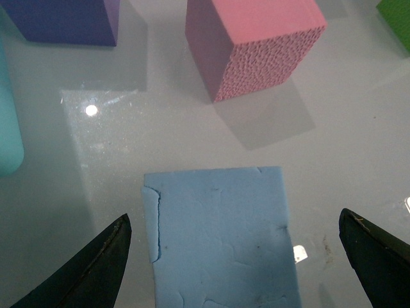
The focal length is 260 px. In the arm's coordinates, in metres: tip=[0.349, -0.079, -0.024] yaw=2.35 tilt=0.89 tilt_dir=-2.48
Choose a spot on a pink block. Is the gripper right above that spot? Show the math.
Pink block: pixel (266, 61)
Where the gripper would land: (227, 211)
Offset right in the image ~ 0.030 m
Offset up in the image ~ 0.091 m
Image right, in the arm's axes = (cos(yaw), sin(yaw)) = (cos(2.35), sin(2.35)) = (-0.703, 0.711)
Image up, in the arm's axes = (-sin(yaw), cos(yaw)) = (-0.711, -0.703)
Move = offset right * image right + offset up * image up = 0.030 * (-0.703, 0.711) + 0.091 * (-0.711, -0.703) = (-0.086, -0.043) m
New position = tip + move = (0.349, -0.079) + (-0.086, -0.043) = (0.263, -0.122) m
Length of the move = sqrt((-0.086)**2 + (-0.043)**2) = 0.096 m
Lined up (within 0.02 m)? 0.096 >= 0.02, so no
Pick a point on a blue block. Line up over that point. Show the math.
Blue block: pixel (221, 238)
Where the gripper would land: (227, 211)
Offset right in the image ~ -0.003 m
Offset up in the image ~ -0.010 m
Image right, in the arm's axes = (cos(yaw), sin(yaw)) = (cos(2.35), sin(2.35)) = (-0.703, 0.711)
Image up, in the arm's axes = (-sin(yaw), cos(yaw)) = (-0.711, -0.703)
Move = offset right * image right + offset up * image up = -0.003 * (-0.703, 0.711) + (-0.010) * (-0.711, -0.703) = (0.009, 0.005) m
New position = tip + move = (0.349, -0.079) + (0.009, 0.005) = (0.358, -0.074) m
Length of the move = sqrt(0.009**2 + 0.005**2) = 0.010 m
Lined up before the move (within 0.02 m)? 0.010 < 0.02, so yes
